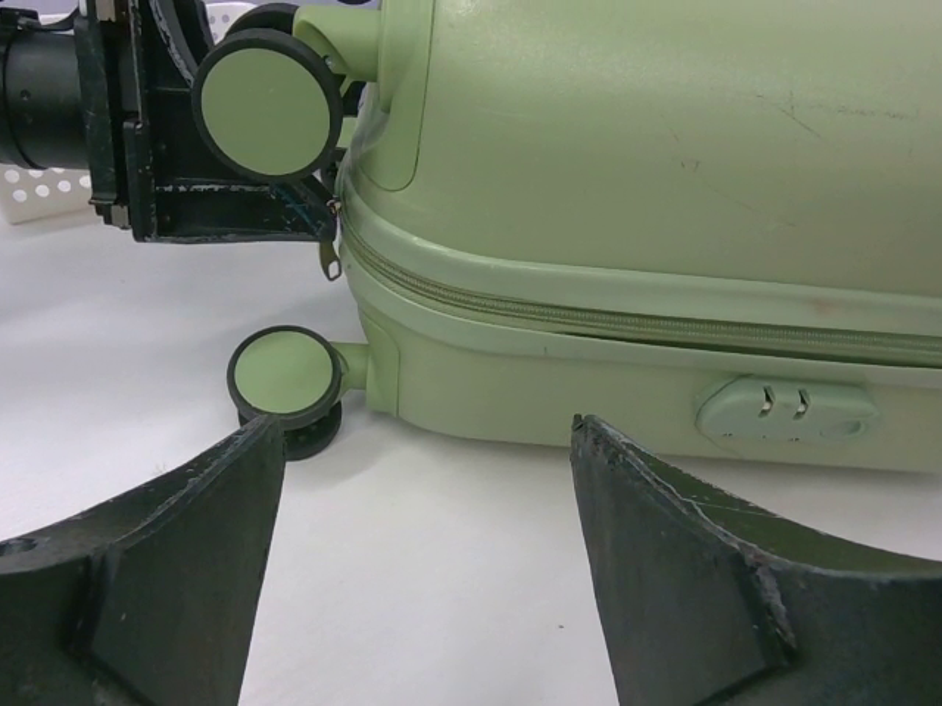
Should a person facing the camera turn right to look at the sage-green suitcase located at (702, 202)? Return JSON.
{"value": "no"}

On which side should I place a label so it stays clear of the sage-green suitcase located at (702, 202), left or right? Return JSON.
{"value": "left"}

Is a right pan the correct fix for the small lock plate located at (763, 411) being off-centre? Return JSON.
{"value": "yes"}

